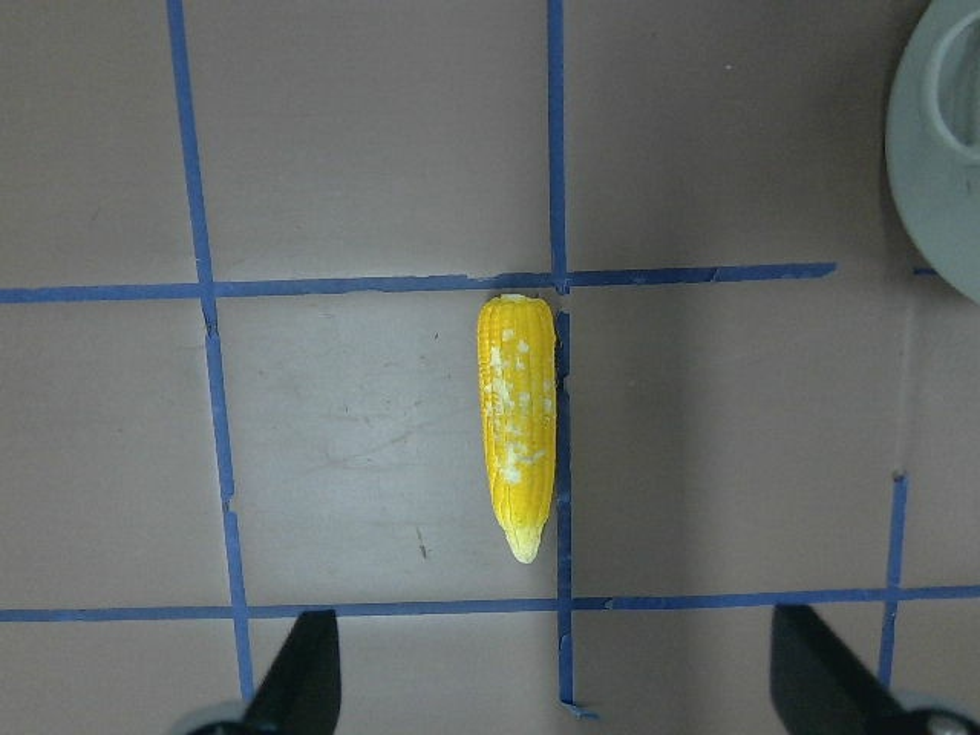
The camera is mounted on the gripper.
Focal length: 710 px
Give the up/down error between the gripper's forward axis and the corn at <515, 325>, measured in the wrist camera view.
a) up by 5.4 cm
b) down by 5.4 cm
a) up by 5.4 cm
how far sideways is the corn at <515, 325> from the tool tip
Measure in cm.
left by 0.2 cm
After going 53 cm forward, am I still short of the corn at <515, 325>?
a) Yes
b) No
b) No
